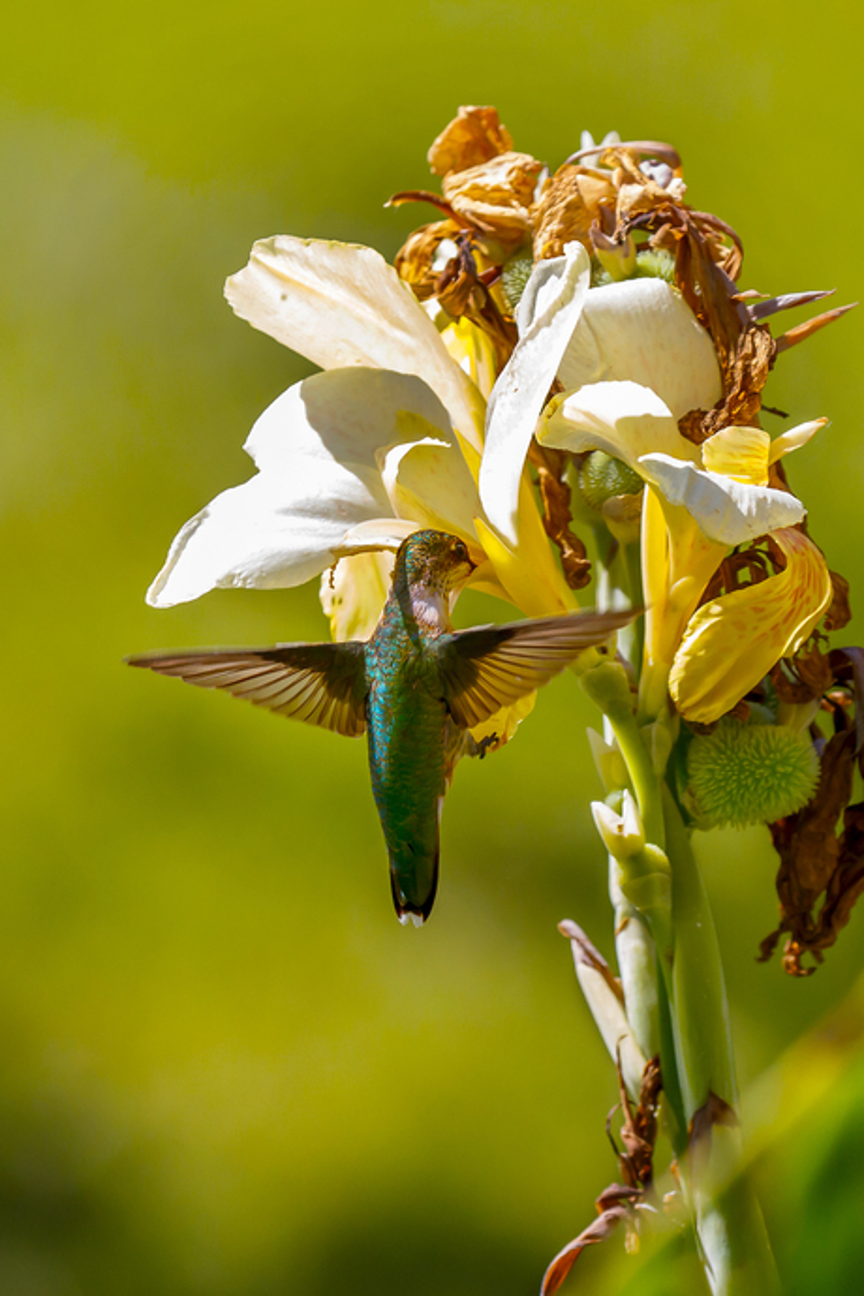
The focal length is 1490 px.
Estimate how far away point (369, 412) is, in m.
0.30
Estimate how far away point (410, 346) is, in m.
0.31
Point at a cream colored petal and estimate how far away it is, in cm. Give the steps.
Location: (530, 382)
Edge pixels: (493, 524), (568, 246)
Size in the image = sqrt((568 - 493)^2 + (524 - 246)^2) = 288 px
Physical size: about 5.3 cm
Depth = focal length * physical size / size in the image = 1490 * 5.3 / 288 = 27.4 cm
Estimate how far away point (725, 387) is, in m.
0.30
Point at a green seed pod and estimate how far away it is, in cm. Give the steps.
Location: (750, 774)
Edge pixels: (690, 784), (817, 763)
Size in the image = sqrt((817 - 690)^2 + (784 - 763)^2) = 129 px
Physical size: about 2.6 cm
Depth = focal length * physical size / size in the image = 1490 * 2.6 / 129 = 30.0 cm
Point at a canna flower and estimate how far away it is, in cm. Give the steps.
Location: (355, 447)
Edge pixels: (329, 245), (370, 628)
Size in the image = sqrt((370 - 329)^2 + (628 - 245)^2) = 385 px
Physical size: about 7.8 cm
Depth = focal length * physical size / size in the image = 1490 * 7.8 / 385 = 30.2 cm
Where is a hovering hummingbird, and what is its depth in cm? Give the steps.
Location: (406, 692)
Edge pixels: (132, 665), (632, 617)
Size in the image = sqrt((632 - 132)^2 + (665 - 617)^2) = 502 px
Physical size: about 10.6 cm
Depth = focal length * physical size / size in the image = 1490 * 10.6 / 502 = 31.5 cm
